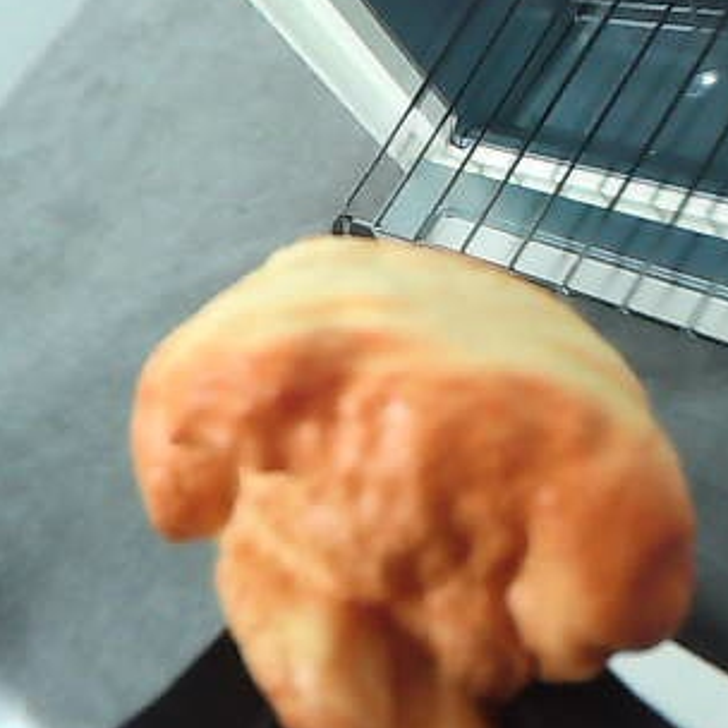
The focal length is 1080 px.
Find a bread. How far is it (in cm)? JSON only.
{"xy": [408, 516], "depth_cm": 7.8}
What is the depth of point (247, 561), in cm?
8.3
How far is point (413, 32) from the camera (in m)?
0.420
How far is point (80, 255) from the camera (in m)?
0.657
